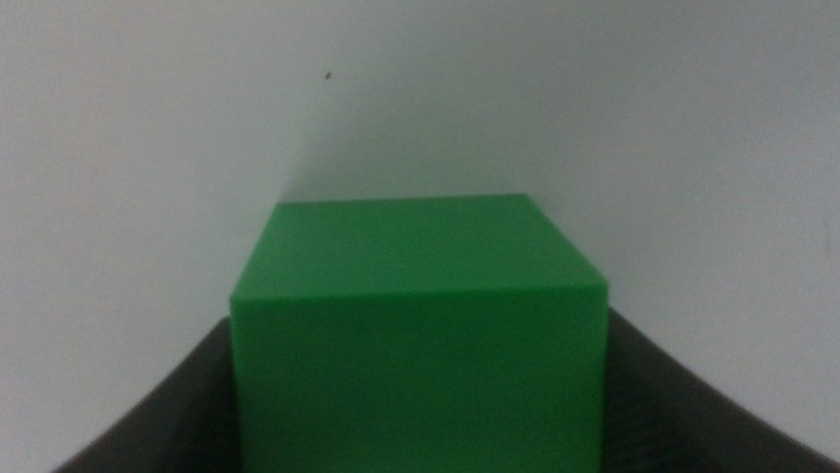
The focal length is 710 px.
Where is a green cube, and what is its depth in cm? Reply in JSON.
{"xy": [420, 305], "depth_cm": 9.4}
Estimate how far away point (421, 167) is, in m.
0.132
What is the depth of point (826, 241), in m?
0.139
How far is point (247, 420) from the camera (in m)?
0.097
